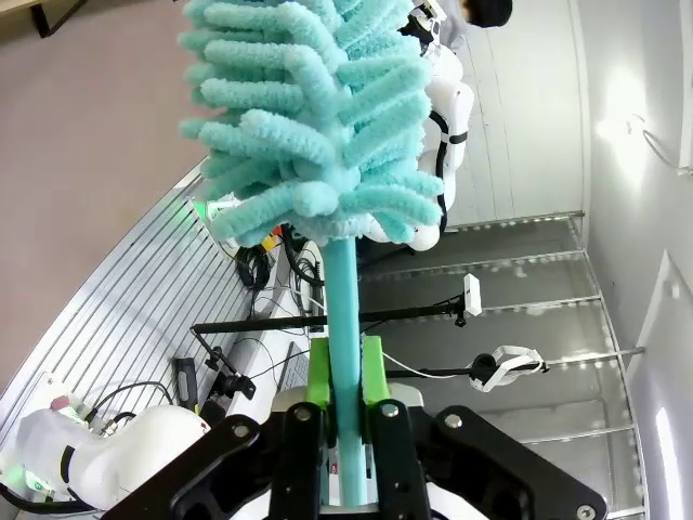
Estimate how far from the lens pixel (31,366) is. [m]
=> 0.424 meters
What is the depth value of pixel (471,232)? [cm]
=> 419.0 centimeters
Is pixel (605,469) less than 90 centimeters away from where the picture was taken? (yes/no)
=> no
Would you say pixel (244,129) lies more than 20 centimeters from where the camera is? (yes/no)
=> no
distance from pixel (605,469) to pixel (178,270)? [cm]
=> 298.7 centimeters
